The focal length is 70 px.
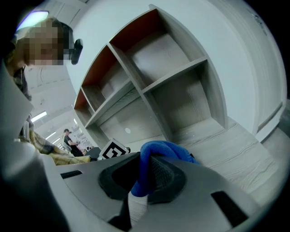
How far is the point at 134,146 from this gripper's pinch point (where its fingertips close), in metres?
0.412

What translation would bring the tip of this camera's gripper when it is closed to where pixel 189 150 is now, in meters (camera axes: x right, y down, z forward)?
(0.179, 0.075, 0.117)

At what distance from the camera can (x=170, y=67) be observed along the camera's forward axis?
27.1 centimetres

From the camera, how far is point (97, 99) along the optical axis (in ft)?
1.300

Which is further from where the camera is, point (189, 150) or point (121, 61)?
point (189, 150)

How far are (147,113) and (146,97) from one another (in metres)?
0.169

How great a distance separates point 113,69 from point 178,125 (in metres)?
0.524

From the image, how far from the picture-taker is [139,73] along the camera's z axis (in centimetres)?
32.3

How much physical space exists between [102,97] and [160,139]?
0.486 metres

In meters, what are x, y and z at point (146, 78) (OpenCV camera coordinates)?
(0.007, -0.200, 0.324)

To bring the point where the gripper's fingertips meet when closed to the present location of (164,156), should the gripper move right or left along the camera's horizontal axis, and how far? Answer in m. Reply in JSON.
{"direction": "right", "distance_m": 0.034}

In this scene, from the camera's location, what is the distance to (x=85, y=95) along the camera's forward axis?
1.082 feet

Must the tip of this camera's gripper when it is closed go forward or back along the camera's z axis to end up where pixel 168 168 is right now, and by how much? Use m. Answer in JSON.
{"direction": "back", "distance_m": 0.049}

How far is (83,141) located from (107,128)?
3.597 m

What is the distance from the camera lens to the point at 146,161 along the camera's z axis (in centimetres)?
8.7

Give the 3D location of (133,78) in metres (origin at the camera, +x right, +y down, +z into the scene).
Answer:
(-0.041, -0.133, 0.217)

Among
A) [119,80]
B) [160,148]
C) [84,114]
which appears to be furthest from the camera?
[84,114]

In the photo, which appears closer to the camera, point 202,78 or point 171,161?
point 171,161

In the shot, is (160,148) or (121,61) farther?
(121,61)

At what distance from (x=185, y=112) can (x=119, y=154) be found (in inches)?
13.78

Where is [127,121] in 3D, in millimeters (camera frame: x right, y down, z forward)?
(-126, 34, 479)

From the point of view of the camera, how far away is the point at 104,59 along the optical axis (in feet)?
0.847

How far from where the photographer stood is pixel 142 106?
39.4 centimetres

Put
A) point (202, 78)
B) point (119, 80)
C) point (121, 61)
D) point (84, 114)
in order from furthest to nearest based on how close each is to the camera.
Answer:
1. point (84, 114)
2. point (119, 80)
3. point (202, 78)
4. point (121, 61)

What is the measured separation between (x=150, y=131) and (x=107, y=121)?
371mm

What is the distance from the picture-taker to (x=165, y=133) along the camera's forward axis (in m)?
0.267

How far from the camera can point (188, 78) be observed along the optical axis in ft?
0.875
